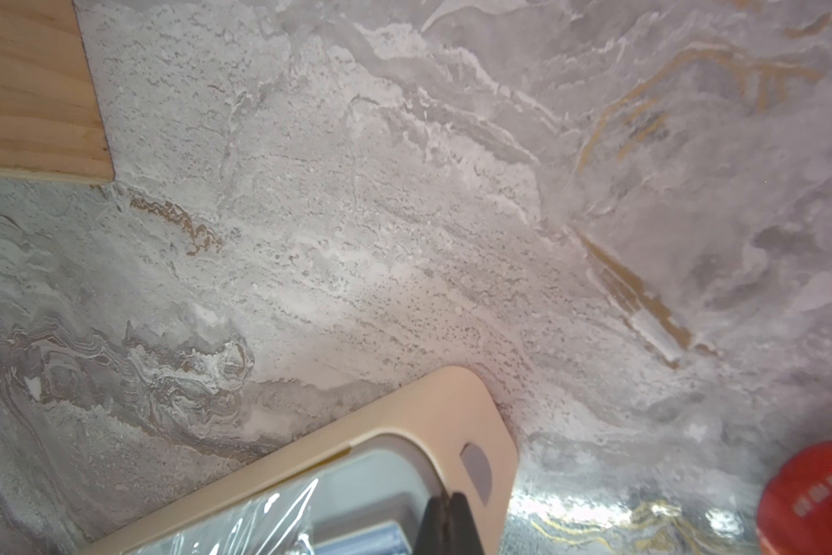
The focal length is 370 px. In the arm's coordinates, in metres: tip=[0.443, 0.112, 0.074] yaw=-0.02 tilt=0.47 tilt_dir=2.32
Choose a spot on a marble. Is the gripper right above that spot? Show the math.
Marble: pixel (625, 193)
Where the gripper would land: (472, 462)
Error right in the picture ≈ 0.042 m
Error up in the picture ≈ 0.082 m
Picture right, in the arm's axes = (cos(yaw), sin(yaw)) = (cos(-0.02), sin(-0.02)) = (1.000, -0.020)
Picture up, in the arm's axes = (-sin(yaw), cos(yaw)) = (0.020, 1.000)
Move = error right × picture right + error up × picture up = 0.042 × (1.000, -0.020) + 0.082 × (0.020, 1.000) = (0.044, 0.081) m
Target = tip + move = (0.443, 0.112) + (0.044, 0.081) = (0.487, 0.193) m
Distance to move = √(0.044² + 0.081²) = 0.092 m
Lined up (within 0.02 m)? 0.092 ≥ 0.02, so no
